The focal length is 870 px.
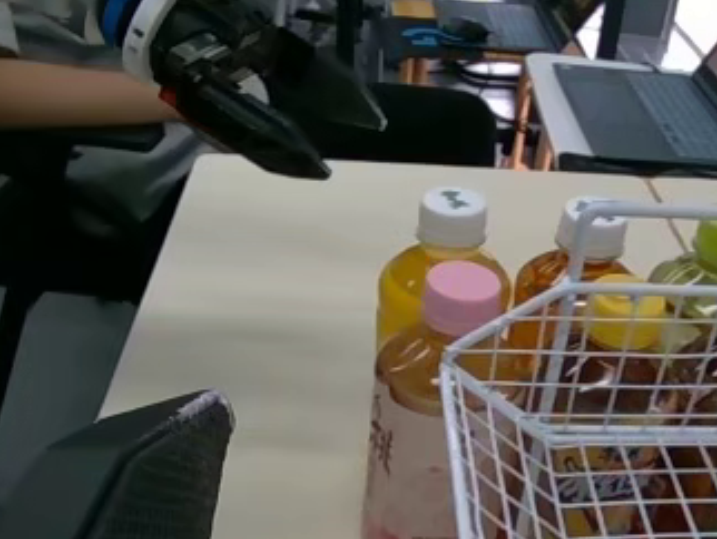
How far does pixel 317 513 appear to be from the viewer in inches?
17.09

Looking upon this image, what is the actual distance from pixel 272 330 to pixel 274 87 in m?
0.156

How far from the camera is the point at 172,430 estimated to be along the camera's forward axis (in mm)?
87

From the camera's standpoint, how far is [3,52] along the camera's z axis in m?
0.974

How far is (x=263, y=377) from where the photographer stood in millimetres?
524

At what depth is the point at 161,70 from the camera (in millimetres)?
424

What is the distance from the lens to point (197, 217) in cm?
69.6

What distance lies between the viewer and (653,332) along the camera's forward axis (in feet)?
1.108

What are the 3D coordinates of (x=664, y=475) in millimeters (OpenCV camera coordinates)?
(129, 87, 352)

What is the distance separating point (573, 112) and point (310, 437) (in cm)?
93.3

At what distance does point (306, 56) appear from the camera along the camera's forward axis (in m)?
0.482

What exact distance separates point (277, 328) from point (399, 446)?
227mm

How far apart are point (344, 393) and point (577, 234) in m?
0.291

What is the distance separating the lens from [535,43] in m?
1.694

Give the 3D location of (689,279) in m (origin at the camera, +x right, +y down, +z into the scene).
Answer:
(0.157, 0.005, 0.400)

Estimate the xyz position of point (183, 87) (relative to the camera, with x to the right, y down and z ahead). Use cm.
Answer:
(-7.9, -8.3, 42.0)
